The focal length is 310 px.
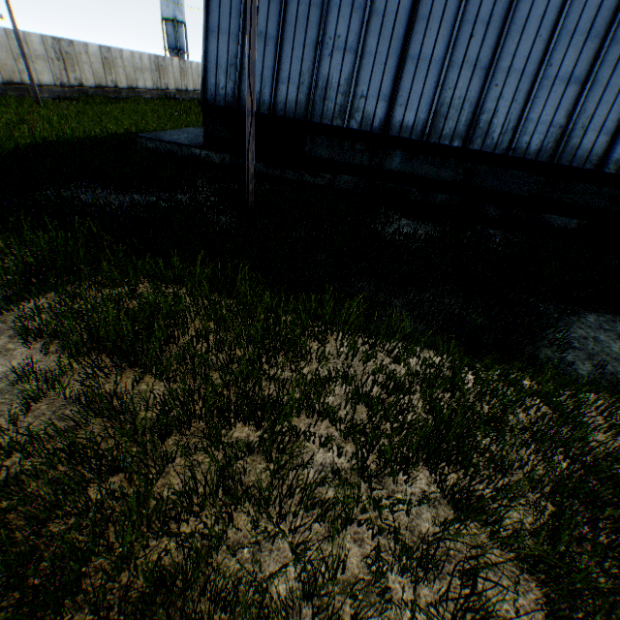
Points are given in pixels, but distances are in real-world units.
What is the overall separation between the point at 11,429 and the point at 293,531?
2854 millimetres

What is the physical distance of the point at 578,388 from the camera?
4.66 metres

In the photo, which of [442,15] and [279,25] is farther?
[279,25]

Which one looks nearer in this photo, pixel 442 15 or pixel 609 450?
pixel 609 450

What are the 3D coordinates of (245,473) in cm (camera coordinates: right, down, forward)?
(-65, 165, 314)

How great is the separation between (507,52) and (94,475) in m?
14.5

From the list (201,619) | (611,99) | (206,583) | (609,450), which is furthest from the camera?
(611,99)

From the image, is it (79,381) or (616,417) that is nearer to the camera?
(79,381)

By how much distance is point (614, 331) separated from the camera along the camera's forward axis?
21.1 ft

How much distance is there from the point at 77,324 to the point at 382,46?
40.3ft

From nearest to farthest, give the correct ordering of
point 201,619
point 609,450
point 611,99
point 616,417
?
point 201,619, point 609,450, point 616,417, point 611,99

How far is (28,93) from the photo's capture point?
2111cm

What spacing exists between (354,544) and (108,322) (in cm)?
374

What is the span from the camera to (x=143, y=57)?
29422 mm

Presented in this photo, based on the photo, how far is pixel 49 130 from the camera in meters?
12.4

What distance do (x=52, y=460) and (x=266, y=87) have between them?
1304cm

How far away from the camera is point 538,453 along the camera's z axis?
377 cm

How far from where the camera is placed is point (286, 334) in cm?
440

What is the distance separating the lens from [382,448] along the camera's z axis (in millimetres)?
3650

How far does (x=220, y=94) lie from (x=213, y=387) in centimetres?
1277

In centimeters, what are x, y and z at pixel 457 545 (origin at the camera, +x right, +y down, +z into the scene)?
(140, 223, 293)

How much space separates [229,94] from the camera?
1192 centimetres

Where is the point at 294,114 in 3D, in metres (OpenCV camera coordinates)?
(-0.60, -7.36, 11.70)
